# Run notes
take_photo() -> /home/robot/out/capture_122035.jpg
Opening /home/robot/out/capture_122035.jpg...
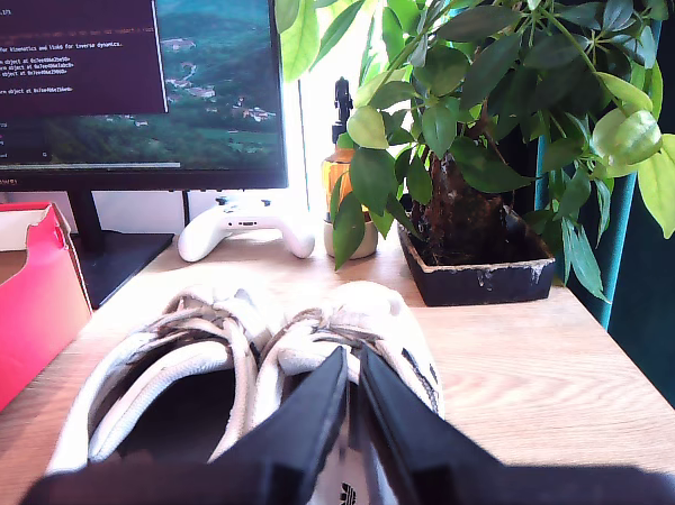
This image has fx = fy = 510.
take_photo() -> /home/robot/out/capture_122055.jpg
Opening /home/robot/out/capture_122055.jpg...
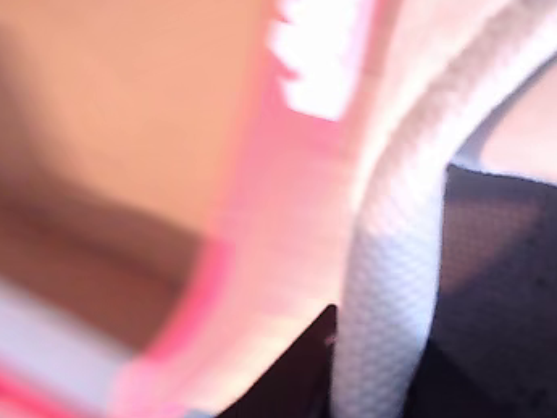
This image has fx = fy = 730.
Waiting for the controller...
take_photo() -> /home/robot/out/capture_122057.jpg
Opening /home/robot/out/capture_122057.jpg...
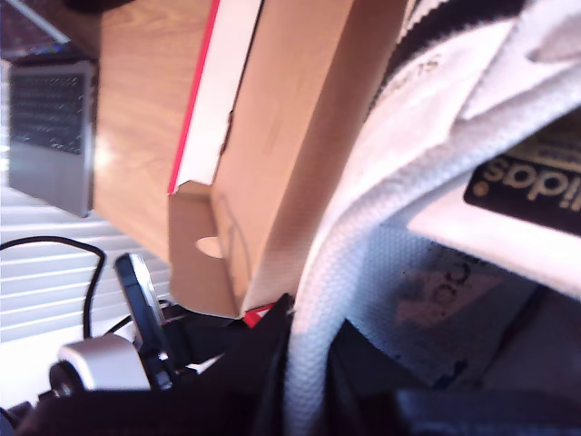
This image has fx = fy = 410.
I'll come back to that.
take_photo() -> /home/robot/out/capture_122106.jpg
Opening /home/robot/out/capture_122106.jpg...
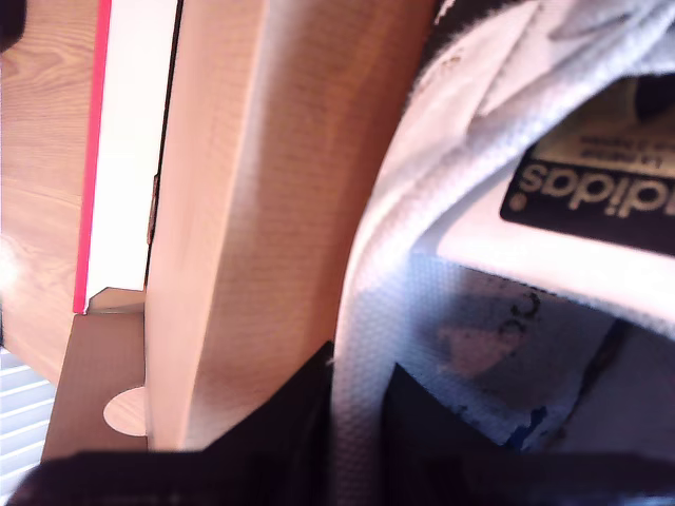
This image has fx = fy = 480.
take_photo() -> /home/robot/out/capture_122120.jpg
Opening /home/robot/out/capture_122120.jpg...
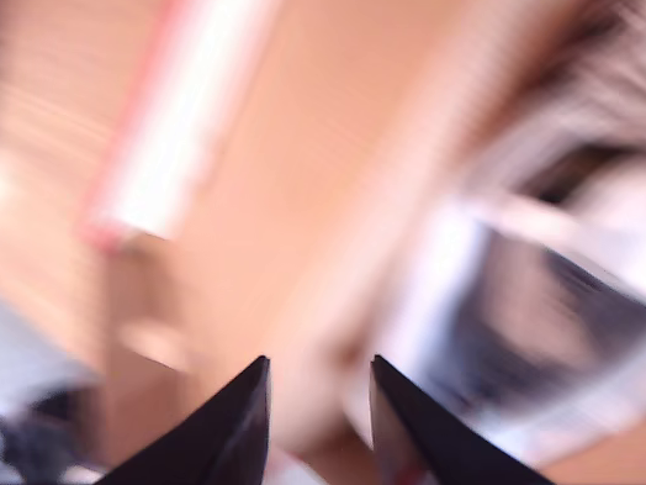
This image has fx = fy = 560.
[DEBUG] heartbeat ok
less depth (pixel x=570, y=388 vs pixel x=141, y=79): Pixel x=570, y=388.
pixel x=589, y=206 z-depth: 15 cm.
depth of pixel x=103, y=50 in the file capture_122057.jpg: 60 cm.
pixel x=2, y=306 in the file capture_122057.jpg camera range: 81 cm.
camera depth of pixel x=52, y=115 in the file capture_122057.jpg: 64 cm.
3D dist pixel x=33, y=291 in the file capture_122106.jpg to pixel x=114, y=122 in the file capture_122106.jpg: 25 cm.
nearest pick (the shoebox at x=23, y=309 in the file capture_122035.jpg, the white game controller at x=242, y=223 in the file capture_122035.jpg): The shoebox.
